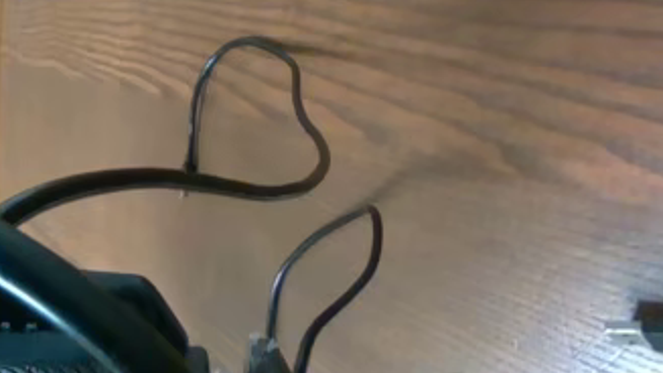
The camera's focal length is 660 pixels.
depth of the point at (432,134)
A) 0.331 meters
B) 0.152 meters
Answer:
A
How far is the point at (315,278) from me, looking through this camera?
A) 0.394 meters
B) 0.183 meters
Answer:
A
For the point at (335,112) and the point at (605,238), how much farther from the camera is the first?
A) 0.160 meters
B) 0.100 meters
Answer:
B
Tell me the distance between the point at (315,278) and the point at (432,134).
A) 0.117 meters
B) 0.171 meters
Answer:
A
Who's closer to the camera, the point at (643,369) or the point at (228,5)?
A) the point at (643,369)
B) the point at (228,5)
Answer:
A
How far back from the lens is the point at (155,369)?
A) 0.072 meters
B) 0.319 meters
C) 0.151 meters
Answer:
A
